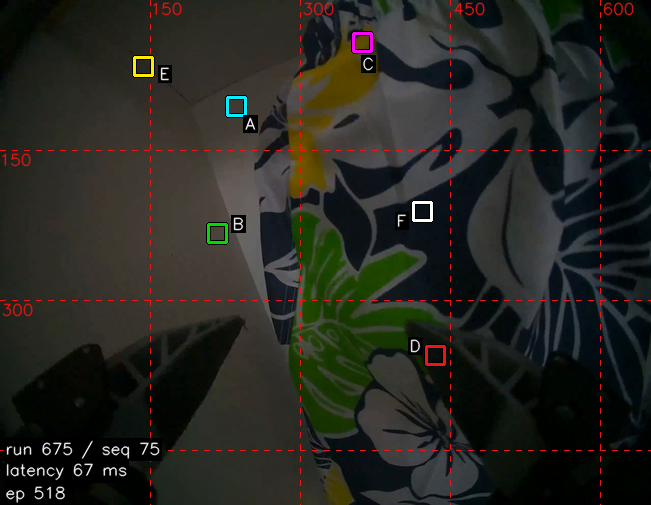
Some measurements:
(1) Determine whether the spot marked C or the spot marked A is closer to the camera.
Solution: the spot marked C
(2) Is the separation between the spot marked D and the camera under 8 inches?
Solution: yes
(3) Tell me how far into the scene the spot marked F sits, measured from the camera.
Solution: 4.4 inches
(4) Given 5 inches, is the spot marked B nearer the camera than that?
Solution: no
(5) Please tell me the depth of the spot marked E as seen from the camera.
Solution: 9.0 inches
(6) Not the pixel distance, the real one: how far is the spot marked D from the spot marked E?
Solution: 15.0 inches
